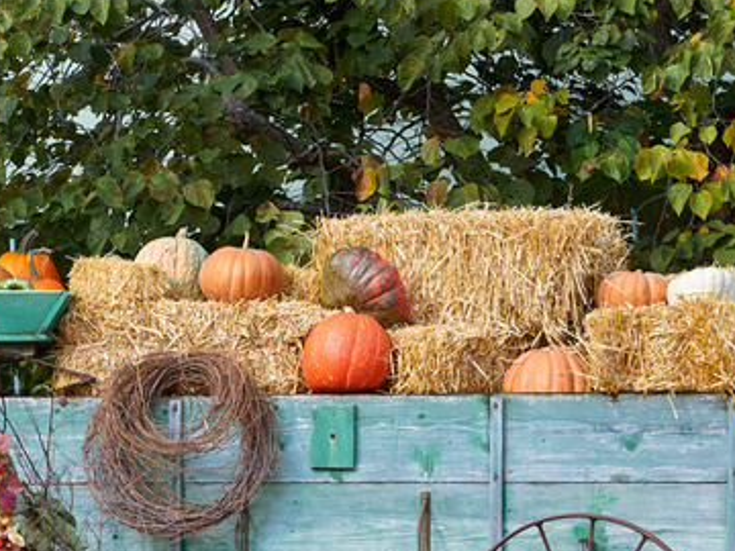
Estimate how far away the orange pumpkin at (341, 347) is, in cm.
539.8
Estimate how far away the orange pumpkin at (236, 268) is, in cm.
585.9
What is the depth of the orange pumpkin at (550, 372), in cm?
537.5
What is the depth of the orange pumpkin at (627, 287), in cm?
559.0
